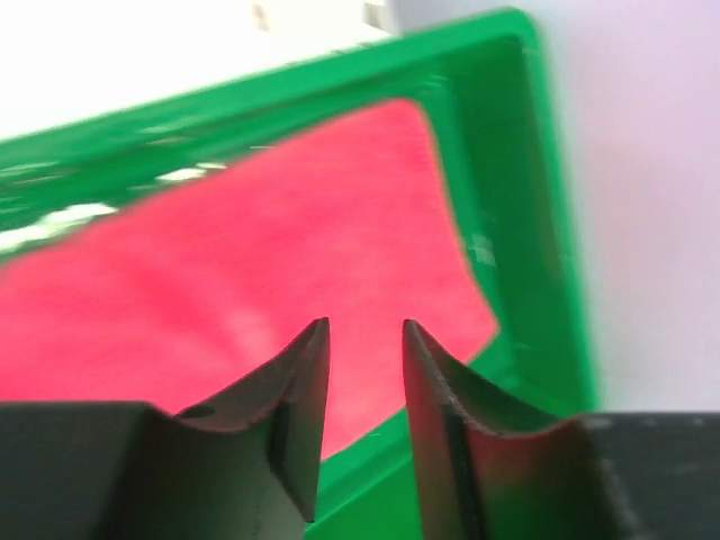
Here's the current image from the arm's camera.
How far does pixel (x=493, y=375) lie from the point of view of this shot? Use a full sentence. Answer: The image puts pixel (x=493, y=375) at a depth of 0.302m.
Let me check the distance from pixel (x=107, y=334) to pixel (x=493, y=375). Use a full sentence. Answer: Between pixel (x=107, y=334) and pixel (x=493, y=375), the distance is 0.231m.
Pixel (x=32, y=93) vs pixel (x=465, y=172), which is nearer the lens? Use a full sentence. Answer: Looking at pixel (x=32, y=93) and pixel (x=465, y=172), the camera sits closer to pixel (x=32, y=93).
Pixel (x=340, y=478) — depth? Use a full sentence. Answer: Pixel (x=340, y=478) has a depth from the camera of 0.262m.
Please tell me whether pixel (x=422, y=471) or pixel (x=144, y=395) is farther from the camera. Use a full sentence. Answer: Comparing how far pixel (x=422, y=471) and pixel (x=144, y=395) are from the camera, the farther is pixel (x=144, y=395).
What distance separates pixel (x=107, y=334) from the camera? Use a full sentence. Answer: Pixel (x=107, y=334) is at a depth of 0.184m.
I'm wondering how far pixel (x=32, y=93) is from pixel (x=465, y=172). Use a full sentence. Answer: Measured point to point, pixel (x=465, y=172) and pixel (x=32, y=93) are 0.212m apart.
